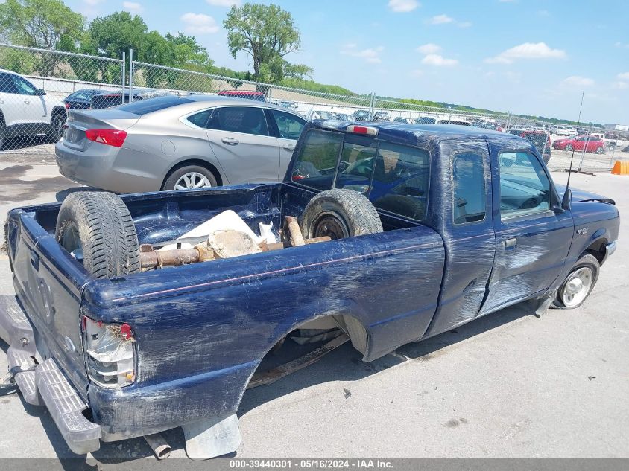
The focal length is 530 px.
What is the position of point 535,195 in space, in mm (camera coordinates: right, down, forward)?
(1805, -329, 4292)

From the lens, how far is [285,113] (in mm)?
8110

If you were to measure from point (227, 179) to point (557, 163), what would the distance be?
65.0 ft

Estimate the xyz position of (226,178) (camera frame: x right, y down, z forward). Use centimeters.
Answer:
(-123, -81, 738)

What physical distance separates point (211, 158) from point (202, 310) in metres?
5.06

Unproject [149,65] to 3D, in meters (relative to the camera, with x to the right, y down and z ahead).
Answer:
(-3.58, -3.71, 11.42)

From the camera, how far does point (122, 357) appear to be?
7.47 feet

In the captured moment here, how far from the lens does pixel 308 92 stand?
1394cm

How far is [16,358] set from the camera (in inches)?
119

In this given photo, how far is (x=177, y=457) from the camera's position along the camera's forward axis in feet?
9.21

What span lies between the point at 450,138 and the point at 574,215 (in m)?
1.61

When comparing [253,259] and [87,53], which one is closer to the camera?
[253,259]

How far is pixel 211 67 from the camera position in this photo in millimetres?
60727

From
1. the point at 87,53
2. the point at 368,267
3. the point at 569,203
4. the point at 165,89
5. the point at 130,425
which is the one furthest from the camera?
the point at 87,53

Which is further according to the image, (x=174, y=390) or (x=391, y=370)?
(x=391, y=370)

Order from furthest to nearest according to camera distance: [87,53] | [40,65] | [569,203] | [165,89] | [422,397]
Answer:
[87,53] → [40,65] → [165,89] → [569,203] → [422,397]

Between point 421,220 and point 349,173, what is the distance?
0.88 m

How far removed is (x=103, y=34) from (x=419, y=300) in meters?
62.5

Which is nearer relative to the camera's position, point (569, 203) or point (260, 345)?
point (260, 345)

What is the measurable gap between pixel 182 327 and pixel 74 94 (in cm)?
1708

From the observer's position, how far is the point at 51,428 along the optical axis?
116 inches

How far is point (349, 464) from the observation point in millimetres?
2900

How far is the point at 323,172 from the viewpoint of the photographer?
4.43m
